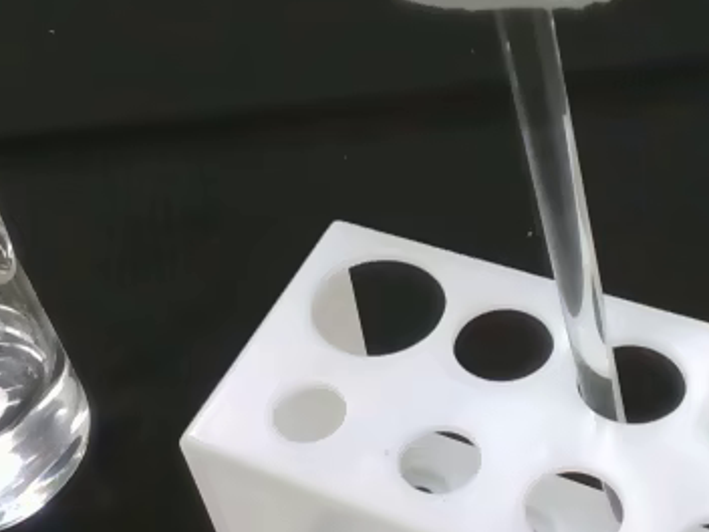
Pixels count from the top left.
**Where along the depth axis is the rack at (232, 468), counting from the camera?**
From the lens, the rack at (232, 468) is about 26.0 cm away.

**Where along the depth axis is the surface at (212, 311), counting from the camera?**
From the lens, the surface at (212, 311) is about 40.6 cm away.

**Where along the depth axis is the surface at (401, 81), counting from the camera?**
From the lens, the surface at (401, 81) is about 47.4 cm away.

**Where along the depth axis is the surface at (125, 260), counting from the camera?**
From the lens, the surface at (125, 260) is about 42.7 cm away.

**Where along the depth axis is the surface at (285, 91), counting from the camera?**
From the lens, the surface at (285, 91) is about 48.0 cm away.

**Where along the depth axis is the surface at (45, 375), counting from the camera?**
From the lens, the surface at (45, 375) is about 35.3 cm away.

